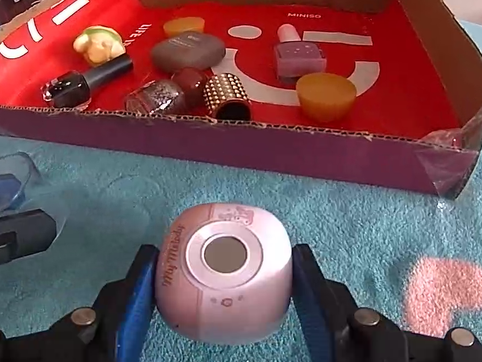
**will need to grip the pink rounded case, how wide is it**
4.4 centimetres.

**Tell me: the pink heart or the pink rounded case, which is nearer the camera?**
The pink rounded case.

